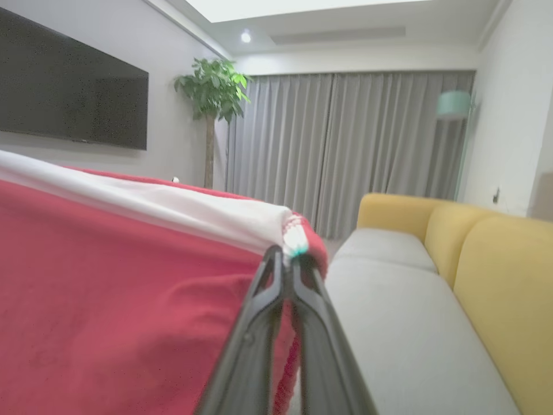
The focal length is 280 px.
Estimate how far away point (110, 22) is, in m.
2.23
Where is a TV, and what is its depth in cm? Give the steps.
Pixel: (65, 93)
Edges: (56, 137), (70, 38)
Size in the image = √((70 − 56)² + (137 − 38)²) = 100 px
Real size ≈ 71.2 cm
Depth = focal length × real size / size in the image = 280 × 71.2 / 100 = 199.4 cm
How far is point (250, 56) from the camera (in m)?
3.84
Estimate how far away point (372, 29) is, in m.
3.02
